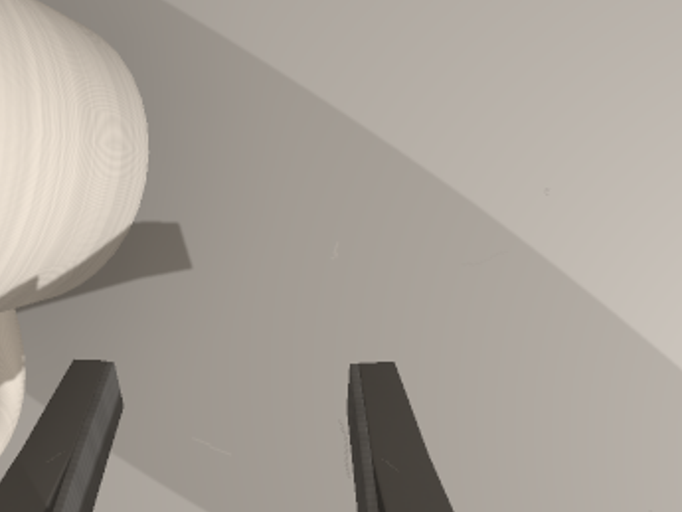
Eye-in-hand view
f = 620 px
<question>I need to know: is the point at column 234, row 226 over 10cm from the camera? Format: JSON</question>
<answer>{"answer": true}</answer>
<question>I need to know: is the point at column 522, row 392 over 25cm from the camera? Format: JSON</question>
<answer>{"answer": false}</answer>
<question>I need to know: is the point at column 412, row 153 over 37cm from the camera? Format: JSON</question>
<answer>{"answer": false}</answer>
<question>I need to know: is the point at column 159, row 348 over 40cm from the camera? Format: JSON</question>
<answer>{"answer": false}</answer>
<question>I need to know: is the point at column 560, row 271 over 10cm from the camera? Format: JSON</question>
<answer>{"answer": true}</answer>
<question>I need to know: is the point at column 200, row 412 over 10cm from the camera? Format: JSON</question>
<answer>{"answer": true}</answer>
